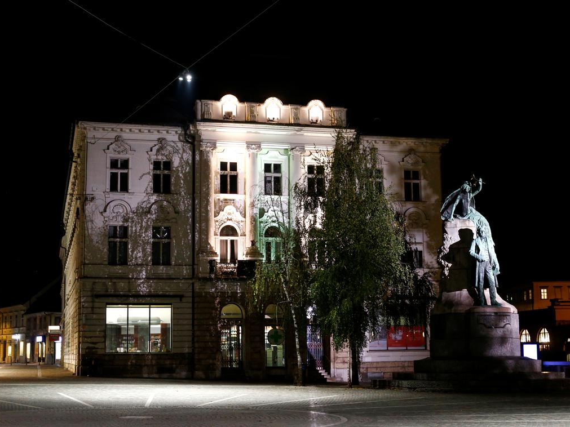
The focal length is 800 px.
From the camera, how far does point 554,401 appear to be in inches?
789

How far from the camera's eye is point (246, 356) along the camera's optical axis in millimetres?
43999

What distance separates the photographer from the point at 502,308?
25809 millimetres

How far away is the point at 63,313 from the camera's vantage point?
2849 inches

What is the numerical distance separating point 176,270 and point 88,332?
18.4 feet

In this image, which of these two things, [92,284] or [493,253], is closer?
[493,253]

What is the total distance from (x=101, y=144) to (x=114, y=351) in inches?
438

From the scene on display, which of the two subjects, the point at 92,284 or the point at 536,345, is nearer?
the point at 536,345

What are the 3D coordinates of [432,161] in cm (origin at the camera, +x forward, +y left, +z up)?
(4827, -894, 312)

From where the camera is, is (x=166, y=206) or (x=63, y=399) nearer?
(x=63, y=399)

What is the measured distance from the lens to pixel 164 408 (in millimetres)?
19826

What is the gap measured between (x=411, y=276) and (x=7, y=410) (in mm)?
18257

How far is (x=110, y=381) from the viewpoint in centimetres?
3563

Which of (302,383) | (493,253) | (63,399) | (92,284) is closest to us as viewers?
(63,399)

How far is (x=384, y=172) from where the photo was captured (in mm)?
47311

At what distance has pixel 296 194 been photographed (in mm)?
32935

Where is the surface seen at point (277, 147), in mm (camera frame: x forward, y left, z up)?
(45554, 415, 3734)

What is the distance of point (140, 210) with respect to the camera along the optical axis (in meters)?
43.8

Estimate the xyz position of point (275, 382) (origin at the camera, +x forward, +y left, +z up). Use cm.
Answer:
(3943, 47, -833)

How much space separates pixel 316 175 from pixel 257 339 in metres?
13.9

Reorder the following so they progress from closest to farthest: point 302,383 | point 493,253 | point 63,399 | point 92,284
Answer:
1. point 63,399
2. point 493,253
3. point 302,383
4. point 92,284

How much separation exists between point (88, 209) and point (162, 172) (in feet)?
14.8

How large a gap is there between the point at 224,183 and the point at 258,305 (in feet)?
24.5
